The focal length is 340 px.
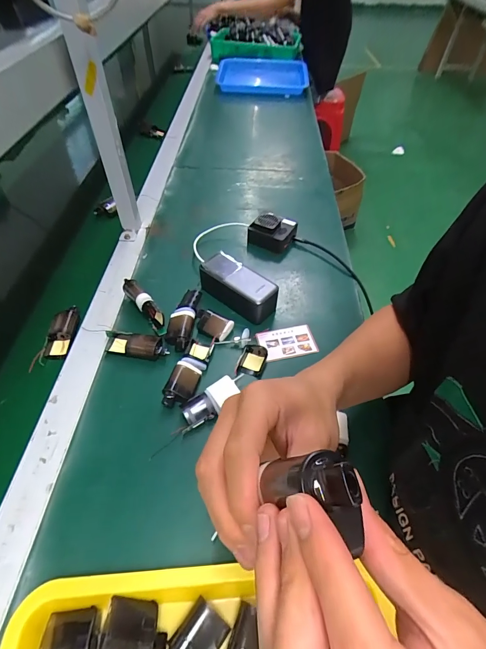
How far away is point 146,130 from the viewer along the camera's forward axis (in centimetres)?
101.3

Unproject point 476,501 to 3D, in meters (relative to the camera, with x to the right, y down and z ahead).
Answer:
(0.163, 0.123, 0.235)

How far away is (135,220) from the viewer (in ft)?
2.179

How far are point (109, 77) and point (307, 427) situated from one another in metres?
2.887

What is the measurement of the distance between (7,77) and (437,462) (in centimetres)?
74.5

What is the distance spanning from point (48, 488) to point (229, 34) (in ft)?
6.593

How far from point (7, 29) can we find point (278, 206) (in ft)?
2.084

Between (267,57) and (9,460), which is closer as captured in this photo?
(9,460)

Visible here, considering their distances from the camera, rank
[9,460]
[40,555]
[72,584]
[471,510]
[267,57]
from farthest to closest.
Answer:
[267,57] > [9,460] > [40,555] > [72,584] > [471,510]

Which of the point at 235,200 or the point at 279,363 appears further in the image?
the point at 235,200

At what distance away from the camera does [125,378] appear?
0.474m

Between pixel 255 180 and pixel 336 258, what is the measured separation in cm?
30.9

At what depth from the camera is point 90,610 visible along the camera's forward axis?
0.311m

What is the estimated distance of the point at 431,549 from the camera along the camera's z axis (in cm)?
27.0

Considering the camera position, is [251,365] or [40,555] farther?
[251,365]

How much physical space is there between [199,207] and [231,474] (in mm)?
673

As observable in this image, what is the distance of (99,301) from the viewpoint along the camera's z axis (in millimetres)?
549

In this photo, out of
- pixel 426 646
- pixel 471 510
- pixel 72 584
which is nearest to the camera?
pixel 426 646

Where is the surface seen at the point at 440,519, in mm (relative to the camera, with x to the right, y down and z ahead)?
(155, 153, 265)

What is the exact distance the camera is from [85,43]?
1.436 ft

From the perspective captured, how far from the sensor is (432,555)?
27.0cm

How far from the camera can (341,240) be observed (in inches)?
26.02

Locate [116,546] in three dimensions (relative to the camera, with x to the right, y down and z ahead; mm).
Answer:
(-129, 226, 343)
